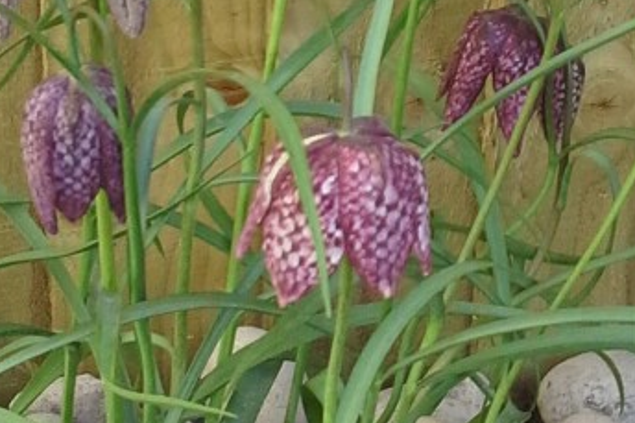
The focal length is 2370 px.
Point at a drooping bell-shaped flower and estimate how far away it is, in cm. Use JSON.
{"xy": [346, 211], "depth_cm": 51.7}
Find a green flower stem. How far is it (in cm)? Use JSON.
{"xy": [200, 95], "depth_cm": 59.0}
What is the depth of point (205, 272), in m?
0.84
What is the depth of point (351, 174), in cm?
51.7
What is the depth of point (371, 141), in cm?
52.0
